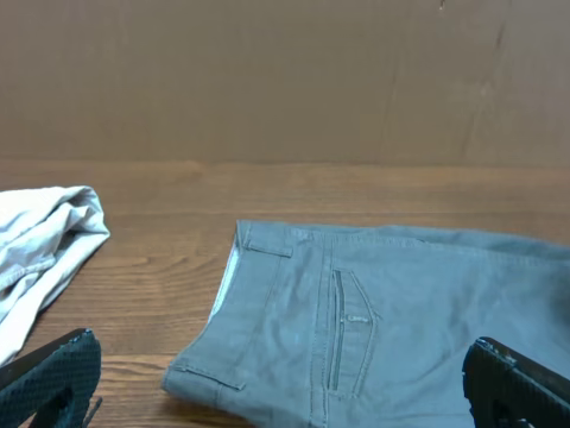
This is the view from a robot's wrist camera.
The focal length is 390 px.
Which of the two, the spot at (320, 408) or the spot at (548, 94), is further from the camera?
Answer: It would be the spot at (548, 94).
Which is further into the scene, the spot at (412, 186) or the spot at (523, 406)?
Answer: The spot at (412, 186) is further.
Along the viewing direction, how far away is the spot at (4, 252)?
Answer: Roughly 12.0 inches from the viewpoint.
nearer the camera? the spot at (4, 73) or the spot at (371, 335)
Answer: That would be the spot at (371, 335).
